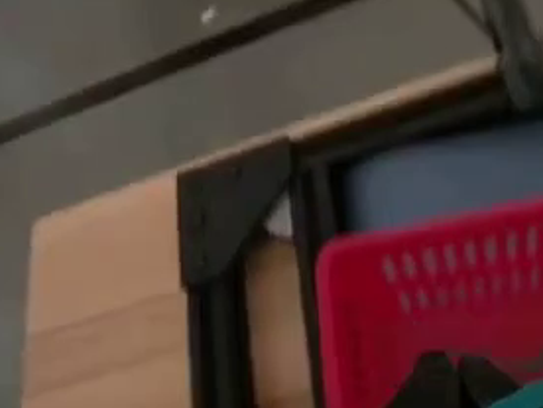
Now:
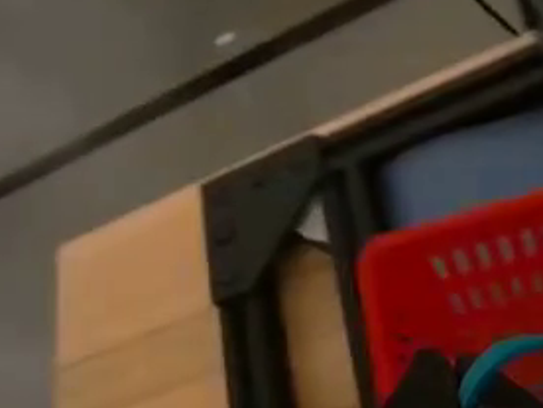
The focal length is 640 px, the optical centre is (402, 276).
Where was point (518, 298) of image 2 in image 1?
[461, 302]
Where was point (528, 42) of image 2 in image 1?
[489, 66]
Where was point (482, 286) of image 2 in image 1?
[429, 290]
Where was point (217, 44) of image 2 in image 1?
[202, 20]
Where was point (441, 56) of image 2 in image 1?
[422, 52]
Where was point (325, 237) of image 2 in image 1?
[290, 234]
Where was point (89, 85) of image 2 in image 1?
[65, 51]
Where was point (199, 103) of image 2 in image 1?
[177, 79]
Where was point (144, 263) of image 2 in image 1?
[117, 243]
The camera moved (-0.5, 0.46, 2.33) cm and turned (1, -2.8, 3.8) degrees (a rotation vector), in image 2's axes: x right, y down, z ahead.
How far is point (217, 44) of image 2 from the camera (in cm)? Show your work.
Same point in image 1: (202, 20)
Lens distortion: small
With the camera's turn undone = (202, 20) rotated by (-1, 2.8, -3.8) degrees = (221, 49)
Disparity in y = 49 - 44 = 5 px, too small to triangulate
Depth ≈ 175.0 cm
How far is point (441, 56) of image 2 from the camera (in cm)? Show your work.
Same point in image 1: (422, 52)
Lens distortion: small
With the camera's turn undone = (422, 52) rotated by (-1, 2.8, -3.8) degrees = (439, 62)
Disparity in y = 62 - 56 = 6 px, too small to triangulate
Depth ≈ 143.2 cm
